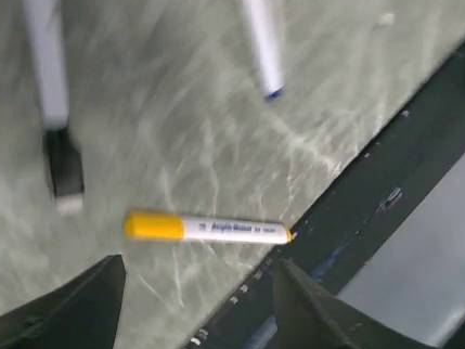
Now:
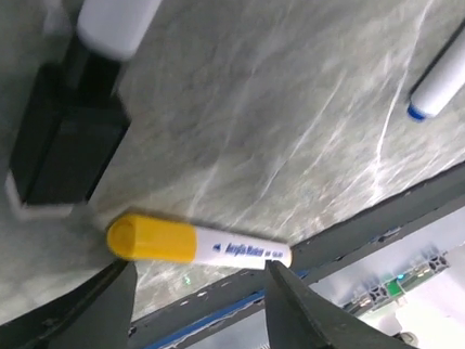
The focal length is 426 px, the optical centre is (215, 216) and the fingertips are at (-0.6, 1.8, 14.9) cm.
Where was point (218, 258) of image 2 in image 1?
[208, 233]
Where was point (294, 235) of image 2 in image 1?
[284, 216]
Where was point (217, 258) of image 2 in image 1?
[207, 233]
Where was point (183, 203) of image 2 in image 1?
[161, 200]
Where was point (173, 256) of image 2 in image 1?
[168, 235]
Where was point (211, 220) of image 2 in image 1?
[193, 211]
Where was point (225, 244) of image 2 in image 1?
[210, 223]
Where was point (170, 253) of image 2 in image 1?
[164, 233]
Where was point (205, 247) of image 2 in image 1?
[191, 227]
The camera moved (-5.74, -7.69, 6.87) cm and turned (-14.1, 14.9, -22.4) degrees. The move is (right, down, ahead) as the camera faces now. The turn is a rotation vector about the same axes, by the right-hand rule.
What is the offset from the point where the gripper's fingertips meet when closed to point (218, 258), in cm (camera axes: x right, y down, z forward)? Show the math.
Same point in image 1: (208, 233)
Lens distortion: small
Corrected for the turn = (208, 233) rotated by (14.1, -14.9, 22.4) degrees = (110, 101)
Shift in y = 101 - 258 = -157 px
Pixels from centre = 101 - 216 = -115 px
Depth = (focal length * move down - pixels from centre * move ahead) / shift = (426 * (-7.69) - (-115) * 6.87) / (-157) = (-3275.94 - (-790.05)) / (-157) = -2485.89 / (-157) = 15.8 cm
Right of the camera = (x - centre x) * depth / focal length = (218 - 215) * 15.8 / 426 = 0.1 cm
Down from the camera = (y - centre y) * depth / focal length = (258 - 216) * 15.8 / 426 = 1.6 cm
Offset = (right, down, depth) - fingertips = (0.1, 1.6, 15.8) - (-0.6, 1.8, 14.9) = (0.7, -0.2, 0.9) cm
Is that point where the fingertips would close? maybe
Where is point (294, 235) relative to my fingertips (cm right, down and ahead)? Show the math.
Same point in image 1: (284, 216)
Lens distortion: small
Corrected for the turn = (284, 216) rotated by (14.1, -14.9, 22.4) degrees = (191, 117)
Shift in y = 117 - 235 = -118 px
Pixels from centre = 117 - 216 = -99 px
Depth = (focal length * move down - pixels from centre * move ahead) / shift = (426 * (-7.69) - (-99) * 6.87) / (-118) = (-3275.94 - (-680.13)) / (-118) = -2595.81 / (-118) = 22.0 cm
Right of the camera = (x - centre x) * depth / focal length = (294 - 215) * 22.0 / 426 = 4.1 cm
Down from the camera = (y - centre y) * depth / focal length = (235 - 216) * 22.0 / 426 = 1.0 cm
Offset = (right, down, depth) - fingertips = (4.1, 1.0, 22.0) - (-0.6, 1.8, 14.9) = (4.7, -0.8, 7.1) cm
Is that point where the fingertips would close? no
